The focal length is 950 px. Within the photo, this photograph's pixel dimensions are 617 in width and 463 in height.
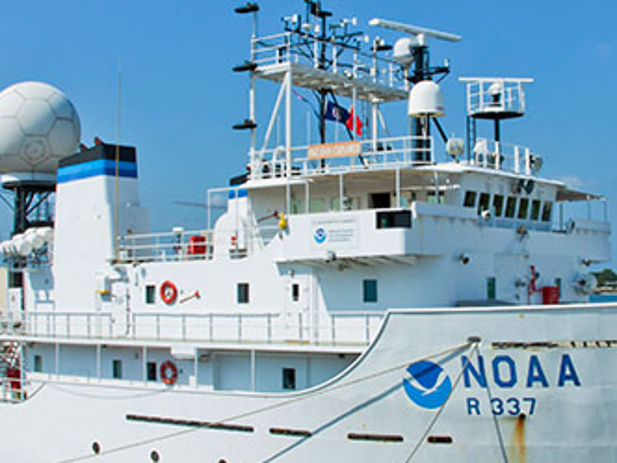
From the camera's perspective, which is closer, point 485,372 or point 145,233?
point 485,372

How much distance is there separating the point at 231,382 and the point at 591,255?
910 centimetres

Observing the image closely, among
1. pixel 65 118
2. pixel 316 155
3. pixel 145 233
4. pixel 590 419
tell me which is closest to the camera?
pixel 590 419

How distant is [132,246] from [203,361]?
4869 millimetres

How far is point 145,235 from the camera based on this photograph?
2395 cm

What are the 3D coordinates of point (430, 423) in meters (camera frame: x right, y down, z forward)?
(2.13, 3.34, 16.47)

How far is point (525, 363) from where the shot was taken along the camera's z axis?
51.1 ft

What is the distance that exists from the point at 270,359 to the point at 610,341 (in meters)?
7.46

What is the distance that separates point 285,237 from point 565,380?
690cm

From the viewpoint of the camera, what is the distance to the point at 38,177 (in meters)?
31.8

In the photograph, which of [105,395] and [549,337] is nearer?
[549,337]

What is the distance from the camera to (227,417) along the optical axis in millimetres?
19483

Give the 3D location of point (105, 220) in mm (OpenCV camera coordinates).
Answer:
(-5317, -298, 25133)

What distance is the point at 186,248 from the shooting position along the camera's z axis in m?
22.7

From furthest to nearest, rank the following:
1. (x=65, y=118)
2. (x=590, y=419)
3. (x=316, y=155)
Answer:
(x=65, y=118) > (x=316, y=155) > (x=590, y=419)

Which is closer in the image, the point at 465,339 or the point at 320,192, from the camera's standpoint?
the point at 465,339

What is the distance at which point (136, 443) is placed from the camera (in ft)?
71.0

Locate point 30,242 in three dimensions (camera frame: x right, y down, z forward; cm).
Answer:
(-798, 31, 2773)

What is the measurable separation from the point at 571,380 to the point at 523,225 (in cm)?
569

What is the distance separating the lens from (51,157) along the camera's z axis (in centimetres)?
3153

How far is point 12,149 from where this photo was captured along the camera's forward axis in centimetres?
3137

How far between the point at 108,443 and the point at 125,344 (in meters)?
2.34

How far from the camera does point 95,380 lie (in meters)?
23.2
